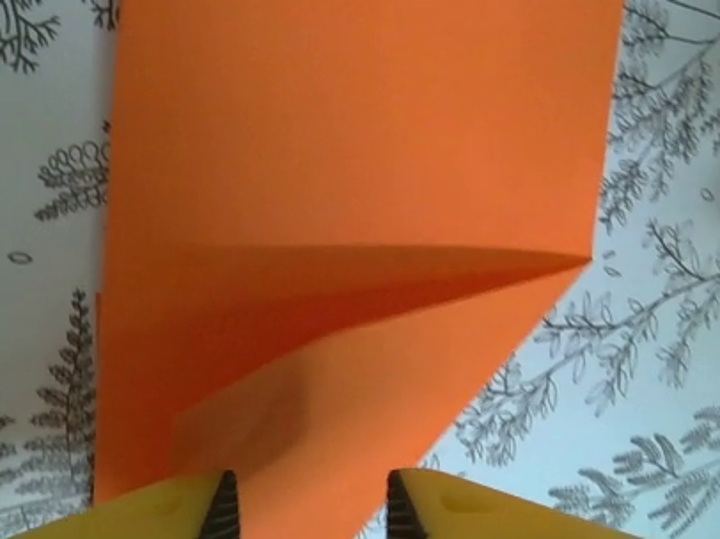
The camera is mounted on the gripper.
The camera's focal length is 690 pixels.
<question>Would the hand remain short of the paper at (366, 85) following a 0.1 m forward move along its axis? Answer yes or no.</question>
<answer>no</answer>
